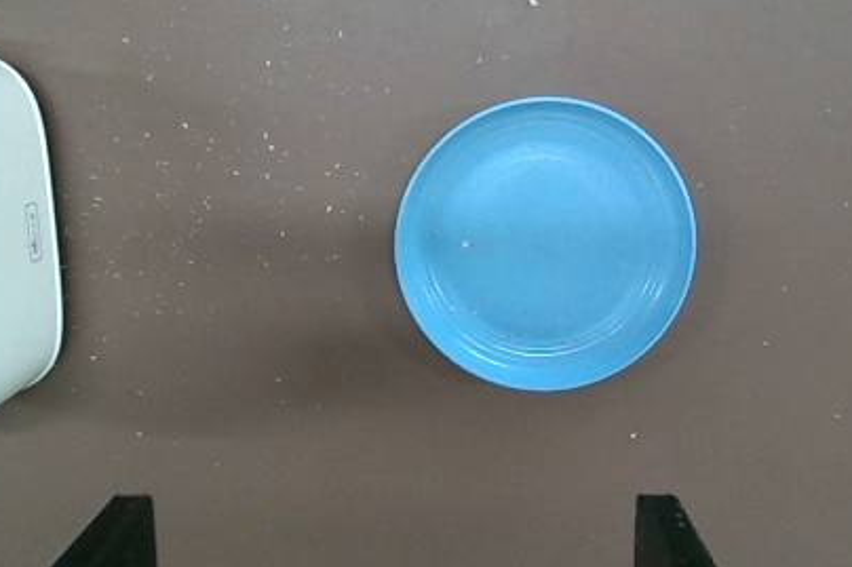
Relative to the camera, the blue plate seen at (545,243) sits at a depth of 556 millimetres.
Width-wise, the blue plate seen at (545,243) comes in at 199 millimetres.
